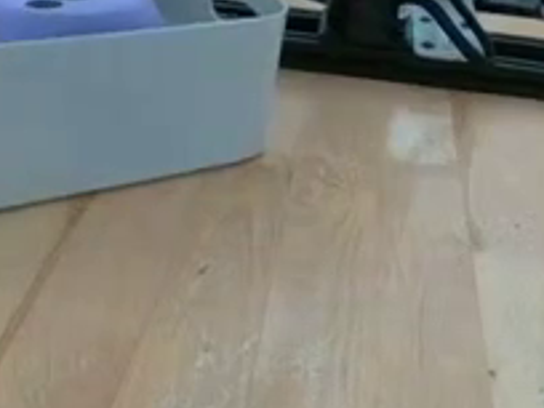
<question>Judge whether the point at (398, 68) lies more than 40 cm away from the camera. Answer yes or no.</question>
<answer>Yes.</answer>
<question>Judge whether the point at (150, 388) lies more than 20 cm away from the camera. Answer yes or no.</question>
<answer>Yes.</answer>
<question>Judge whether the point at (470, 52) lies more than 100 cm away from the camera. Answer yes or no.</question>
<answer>No.</answer>
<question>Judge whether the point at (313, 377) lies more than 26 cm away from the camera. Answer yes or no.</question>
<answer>Yes.</answer>
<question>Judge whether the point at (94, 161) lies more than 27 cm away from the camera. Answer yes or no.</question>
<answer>Yes.</answer>
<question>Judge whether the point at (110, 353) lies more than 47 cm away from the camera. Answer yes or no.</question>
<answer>No.</answer>
